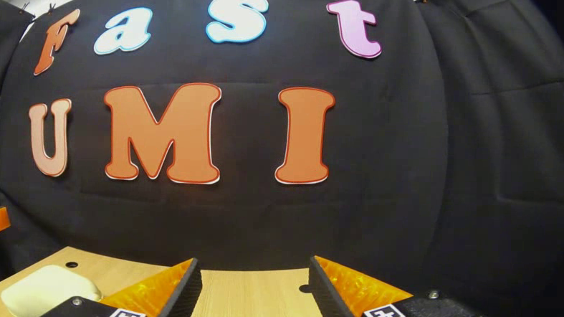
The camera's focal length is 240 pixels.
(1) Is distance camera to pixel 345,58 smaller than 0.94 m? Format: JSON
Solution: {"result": true}
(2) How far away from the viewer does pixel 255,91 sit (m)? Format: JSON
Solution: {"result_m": 0.60}
